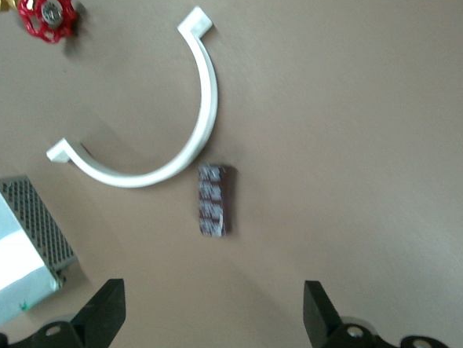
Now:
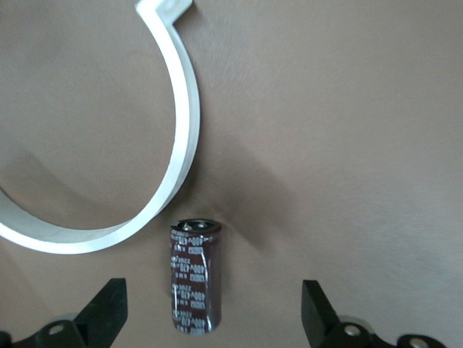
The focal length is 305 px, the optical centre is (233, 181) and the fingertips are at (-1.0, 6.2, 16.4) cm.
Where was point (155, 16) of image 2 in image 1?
[189, 33]
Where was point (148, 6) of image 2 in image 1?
[185, 28]
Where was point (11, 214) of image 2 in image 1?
[90, 161]
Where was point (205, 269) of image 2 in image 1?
[222, 191]
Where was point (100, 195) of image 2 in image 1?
[148, 151]
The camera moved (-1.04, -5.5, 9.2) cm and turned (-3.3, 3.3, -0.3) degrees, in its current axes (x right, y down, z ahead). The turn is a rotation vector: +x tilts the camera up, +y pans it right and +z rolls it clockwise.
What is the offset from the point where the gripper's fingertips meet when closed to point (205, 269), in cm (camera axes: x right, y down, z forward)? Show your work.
Same point in image 1: (222, 191)
Lens distortion: small
Without the rotation = (222, 191) rotated by (3.3, -3.3, 0.3) degrees = (204, 173)
Disparity in y = 173 - 269 = -96 px
Pixels from centre = 173 - 181 = -8 px
Depth = (focal length * move down - pixels from centre * move ahead) / disparity = (305 * (-5.5) - (-8) * 9.2) / (-96) = (-1677.5 - (-73.6)) / (-96) = -1603.9 / (-96) = 16.7 cm
Right of the camera = (x - centre x) * depth / focal length = (205 - 233) * 16.7 / 305 = -1.5 cm
Down from the camera = (y - centre y) * depth / focal length = (269 - 181) * 16.7 / 305 = 4.8 cm
From the fingertips = (right, down, depth) - fingertips = (-1.5, 4.8, 16.7) - (-1.0, 6.2, 16.4) = (-0.5, -1.4, 0.3) cm
If I closed now, would that point be between the fingertips? maybe
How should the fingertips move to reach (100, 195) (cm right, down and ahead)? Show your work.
Same point in image 1: (148, 151)
Lens distortion: small
Without the rotation = (148, 151) rotated by (3.3, -3.3, 0.3) degrees = (128, 132)
Disparity in y = 132 - 195 = -63 px
Pixels from centre = 132 - 181 = -49 px
Depth = (focal length * move down - pixels from centre * move ahead) / disparity = (305 * (-5.5) - (-49) * 9.2) / (-63) = (-1677.5 - (-450.8)) / (-63) = -1226.7 / (-63) = 19.5 cm
Right of the camera = (x - centre x) * depth / focal length = (100 - 233) * 19.5 / 305 = -8.5 cm
Down from the camera = (y - centre y) * depth / focal length = (195 - 181) * 19.5 / 305 = 0.9 cm
From the fingertips = (right, down, depth) - fingertips = (-8.5, 0.9, 19.5) - (-1.0, 6.2, 16.4) = (-7.5, -5.3, 3.1) cm
If I closed now, would that point be between the fingertips? no
